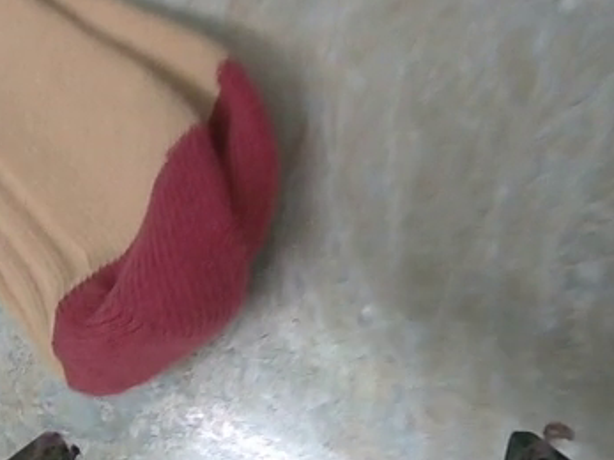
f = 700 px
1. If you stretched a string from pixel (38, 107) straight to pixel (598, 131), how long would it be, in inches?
5.8 inches
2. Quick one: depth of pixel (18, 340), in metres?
0.198 metres
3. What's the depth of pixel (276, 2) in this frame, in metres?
0.164 metres
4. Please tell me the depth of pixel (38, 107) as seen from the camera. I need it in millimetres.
194 millimetres
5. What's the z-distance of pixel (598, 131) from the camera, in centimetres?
13.4 centimetres
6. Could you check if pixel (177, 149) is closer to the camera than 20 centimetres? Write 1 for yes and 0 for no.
1
